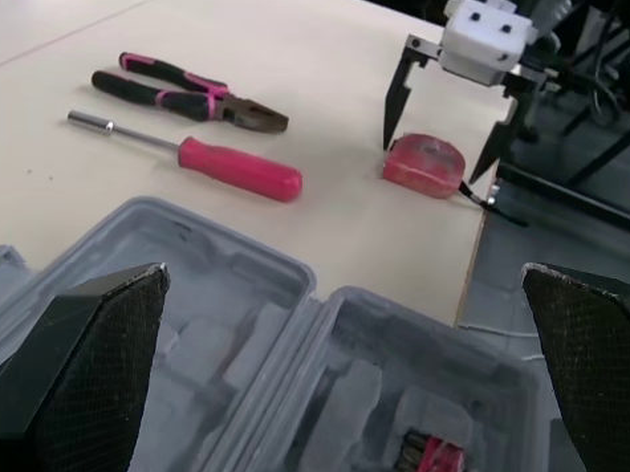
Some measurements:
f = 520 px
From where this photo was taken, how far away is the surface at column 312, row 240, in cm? About 33.7 centimetres from the camera.
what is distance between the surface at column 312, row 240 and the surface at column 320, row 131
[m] Roughly 0.133 metres in a straight line.
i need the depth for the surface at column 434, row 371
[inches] Close to 10.8 inches.
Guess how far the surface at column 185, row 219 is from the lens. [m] Approximately 0.298 metres.
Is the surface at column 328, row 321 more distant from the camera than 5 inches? yes
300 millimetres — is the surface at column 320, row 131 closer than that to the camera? no
